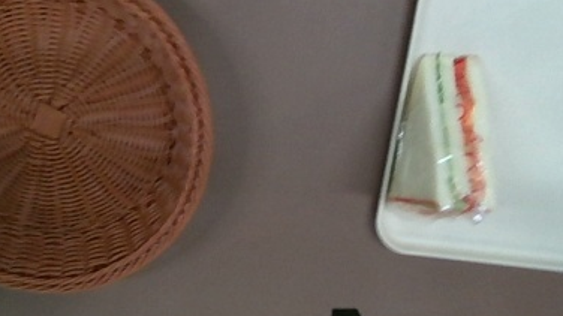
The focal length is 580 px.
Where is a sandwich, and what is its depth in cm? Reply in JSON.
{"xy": [445, 135], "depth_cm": 49.8}
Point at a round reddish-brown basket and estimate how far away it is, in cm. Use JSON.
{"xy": [38, 117], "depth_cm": 52.1}
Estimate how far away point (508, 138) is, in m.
0.531
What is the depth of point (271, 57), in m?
0.518
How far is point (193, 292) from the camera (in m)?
0.576
